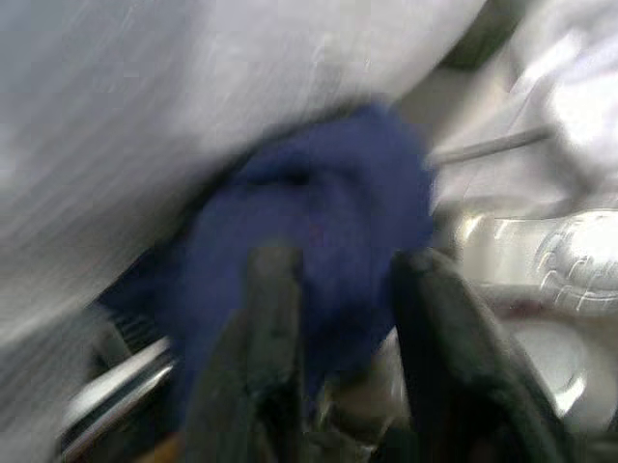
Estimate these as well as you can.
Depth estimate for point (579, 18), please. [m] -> 0.356 metres
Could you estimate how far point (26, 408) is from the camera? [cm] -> 19.1 centimetres
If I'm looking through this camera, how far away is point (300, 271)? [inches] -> 3.2 inches
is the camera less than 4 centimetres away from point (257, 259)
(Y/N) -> N
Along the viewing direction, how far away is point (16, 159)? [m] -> 0.098 metres
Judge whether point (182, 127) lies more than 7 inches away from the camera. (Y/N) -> N
